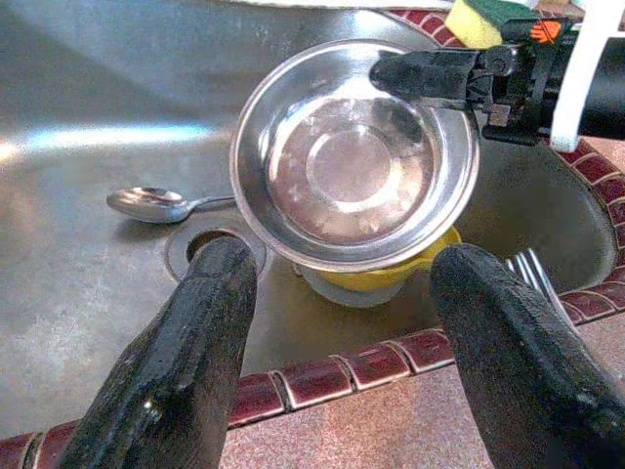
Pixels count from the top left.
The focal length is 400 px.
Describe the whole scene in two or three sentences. A robot gripper holds a shiny metal bowl over a stainless steel sink edged with dark red tiles. A spoon lies in the sink near the drain, and something yellow is partly hidden beneath the bowl. A fork rests near the sink's edge, and a yellow and green sponge sits at the top right.
Report the depth value at the spoon at <156, 203>. Give it in centimeters. 33.9cm
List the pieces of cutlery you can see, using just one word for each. spoon, fork
Can you measure the surface at <242, 250> to the surface at <73, 166>? Give it in centimeters. 32.1cm
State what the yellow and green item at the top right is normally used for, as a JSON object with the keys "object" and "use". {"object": "sponge", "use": "scrubbing and washing dishes"}
Identify whichever of the bowl at <352, 156> and the surface at <483, 351> lies farther from the camera. The bowl at <352, 156>
Any idea how far the spoon at <156, 203> is from the bowl at <352, 156>? Give it in centimeters. 18.2cm
